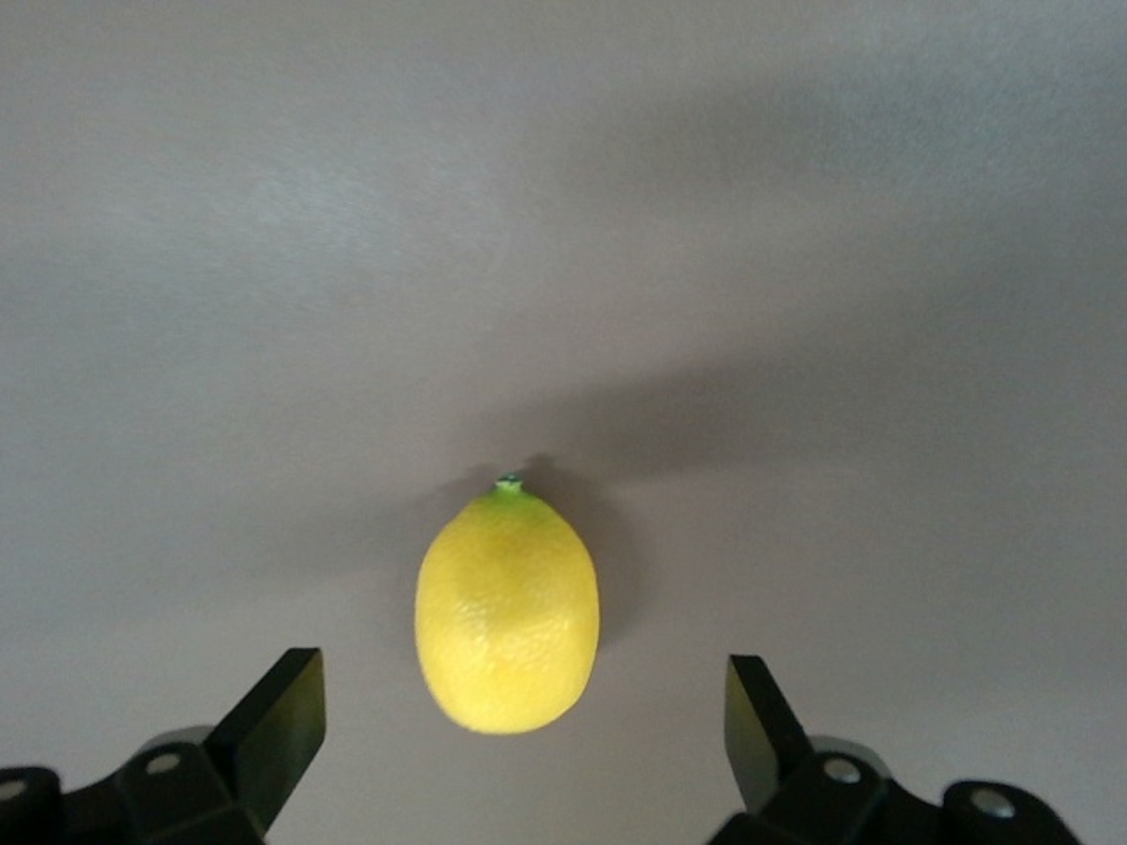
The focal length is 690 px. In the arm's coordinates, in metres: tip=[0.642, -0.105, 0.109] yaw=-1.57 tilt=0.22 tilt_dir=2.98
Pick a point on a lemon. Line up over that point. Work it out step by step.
Lemon: pixel (508, 609)
Going straight down, the gripper lands at: (539, 597)
Error right in the picture ≈ -0.009 m
Error up in the picture ≈ -0.002 m
Picture right, in the arm's axes = (cos(yaw), sin(yaw)) = (cos(-1.57), sin(-1.57)) = (0.001, -1.000)
Picture up, in the arm's axes = (-sin(yaw), cos(yaw)) = (1.000, 0.001)
Move = error right × picture right + error up × picture up = -0.009 × (0.001, -1.000) + (-0.002) × (1.000, 0.001) = (-0.002, 0.009) m
Target = tip + move = (0.642, -0.105) + (-0.002, 0.009) = (0.640, -0.096) m
Distance to move = √((-0.002)² + 0.009²) = 0.009 m
Already lined up (within 0.02 m)? 0.009 < 0.02, so yes
